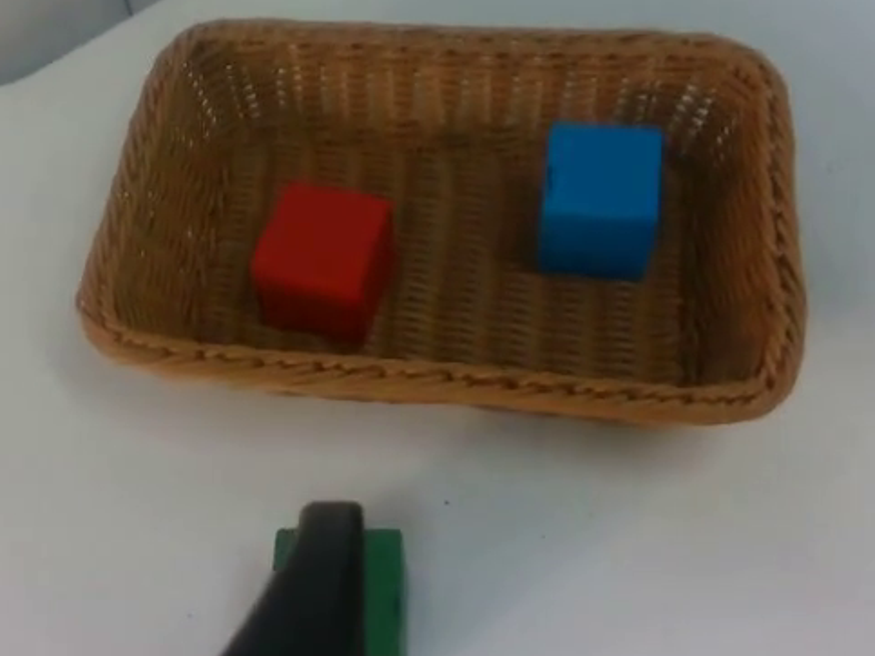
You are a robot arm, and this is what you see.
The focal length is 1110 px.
**Question:** Which side should I shove the blue cube at x=602, y=180 from, left or right, so it slides out of the frame across the more distant side edge?
**Answer:** Right

**Question:** Working left-to-right across the frame, which of the blue cube at x=602, y=180 and the red cube at x=325, y=252 gets handled last, the red cube at x=325, y=252 or the blue cube at x=602, y=180?
**Answer:** The blue cube

**Question:** Which of the basket at x=421, y=116 or the red cube at x=325, y=252 would be the wrong answer to 'which is smaller in real life?'
**Answer:** The basket

**Question:** If this photo were flipped upside down, would the green cube at x=384, y=573 appear above the blue cube at x=602, y=180?
**Answer:** Yes

